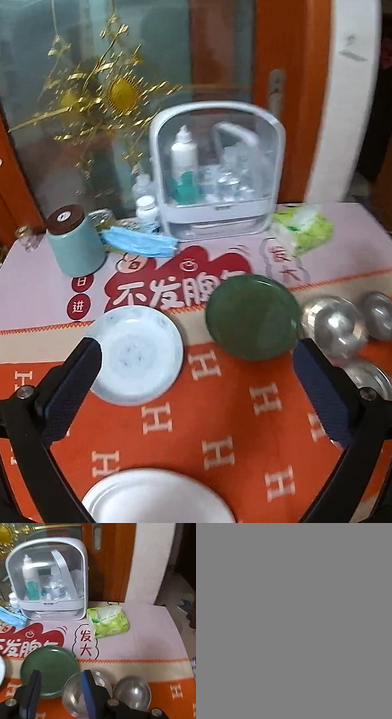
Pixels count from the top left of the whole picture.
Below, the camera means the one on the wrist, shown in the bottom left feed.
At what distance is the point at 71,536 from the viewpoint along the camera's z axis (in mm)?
488

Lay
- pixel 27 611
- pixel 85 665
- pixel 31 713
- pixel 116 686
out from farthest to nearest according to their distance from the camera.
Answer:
pixel 27 611 > pixel 85 665 > pixel 116 686 > pixel 31 713

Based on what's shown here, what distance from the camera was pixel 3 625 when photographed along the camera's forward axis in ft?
1.721

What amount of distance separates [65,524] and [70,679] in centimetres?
51.5

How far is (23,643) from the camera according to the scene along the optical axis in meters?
0.476

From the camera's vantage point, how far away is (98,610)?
49.5 cm

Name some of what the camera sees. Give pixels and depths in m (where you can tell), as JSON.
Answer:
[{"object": "small steel bowl", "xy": [131, 694], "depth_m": 0.363}, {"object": "medium steel bowl", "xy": [80, 694]}]

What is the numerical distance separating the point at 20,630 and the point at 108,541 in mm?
478

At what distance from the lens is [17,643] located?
47.1cm

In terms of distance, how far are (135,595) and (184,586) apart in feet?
7.766

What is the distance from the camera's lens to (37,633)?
1.689 ft

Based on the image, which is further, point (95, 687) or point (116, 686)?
point (116, 686)

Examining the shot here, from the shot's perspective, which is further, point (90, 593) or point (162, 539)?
point (90, 593)

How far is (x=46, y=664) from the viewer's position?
0.427 metres

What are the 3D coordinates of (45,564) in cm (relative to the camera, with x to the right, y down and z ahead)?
(-16.5, -19.3, 44.6)

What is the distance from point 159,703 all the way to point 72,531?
641 mm

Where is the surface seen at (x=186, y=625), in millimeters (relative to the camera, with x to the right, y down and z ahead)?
(1188, 25, 1719)

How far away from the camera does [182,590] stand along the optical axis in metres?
2.328
